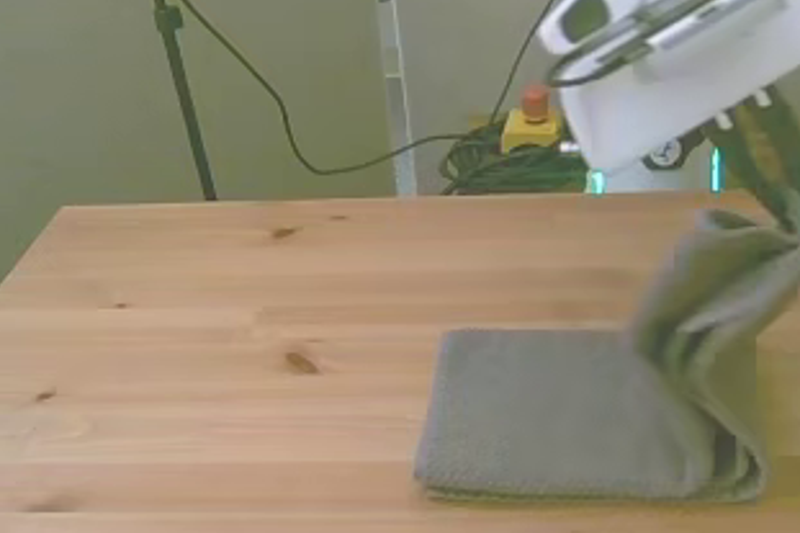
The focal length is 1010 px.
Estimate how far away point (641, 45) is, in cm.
61.1
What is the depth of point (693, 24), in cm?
61.5
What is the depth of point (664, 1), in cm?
58.9
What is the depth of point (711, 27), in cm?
61.7
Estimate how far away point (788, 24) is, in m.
0.61
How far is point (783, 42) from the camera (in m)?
0.62
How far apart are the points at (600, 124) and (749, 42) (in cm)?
10.3
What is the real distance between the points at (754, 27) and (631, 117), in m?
0.09
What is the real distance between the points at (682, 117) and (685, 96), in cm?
1.3
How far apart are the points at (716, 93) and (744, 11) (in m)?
0.05
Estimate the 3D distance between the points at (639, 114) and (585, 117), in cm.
3.4
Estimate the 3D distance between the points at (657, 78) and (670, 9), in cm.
4.3
